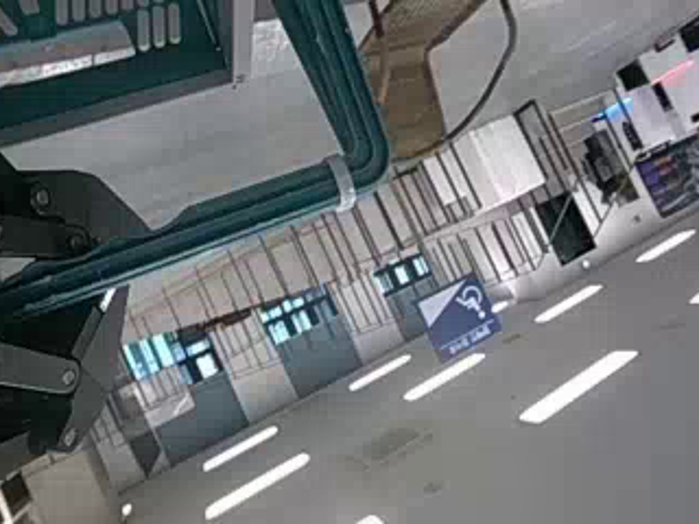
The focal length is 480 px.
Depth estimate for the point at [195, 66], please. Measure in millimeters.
561 millimeters
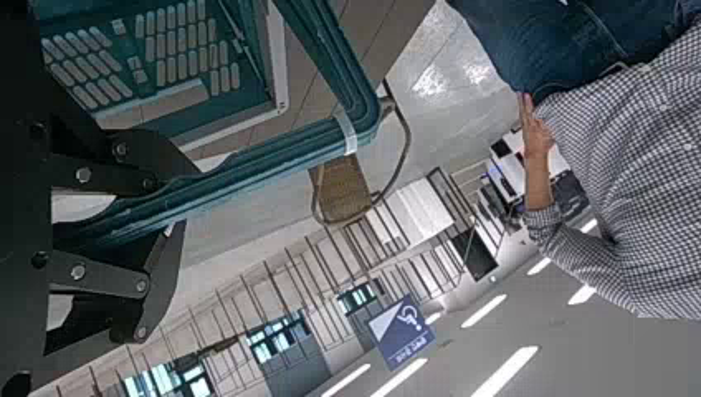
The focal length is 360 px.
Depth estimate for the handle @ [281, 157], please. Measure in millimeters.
147 millimeters
